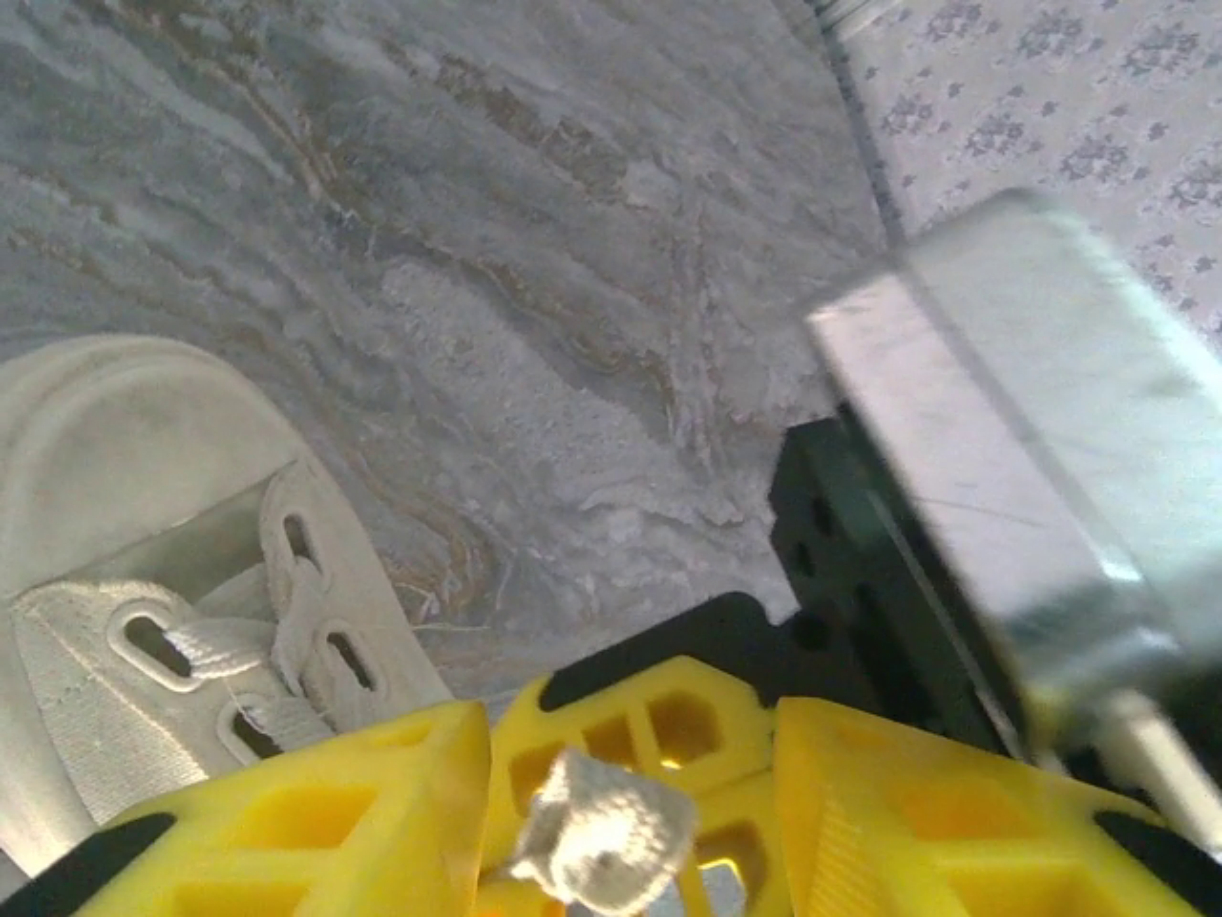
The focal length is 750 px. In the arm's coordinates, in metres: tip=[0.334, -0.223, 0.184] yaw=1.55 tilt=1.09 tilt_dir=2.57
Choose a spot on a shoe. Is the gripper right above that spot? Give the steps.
Shoe: at (201, 616)
Where the gripper would land: (494, 748)
Offset right in the picture ≈ -0.021 m
Offset up in the picture ≈ 0.030 m
Picture right, in the arm's axes = (cos(yaw), sin(yaw)) = (cos(1.55), sin(1.55)) = (0.021, 1.000)
Picture up, in the arm's axes = (-sin(yaw), cos(yaw)) = (-1.000, 0.021)
Move = offset right × picture right + offset up × picture up = -0.021 × (0.021, 1.000) + 0.030 × (-1.000, 0.021) = (-0.030, -0.020) m
Goal = tip + move = (0.334, -0.223) + (-0.030, -0.020) = (0.304, -0.243) m
Length of the move = √((-0.030)² + (-0.020)²) = 0.036 m
Lined up (within 0.02 m)? 0.036 ≥ 0.02, so no
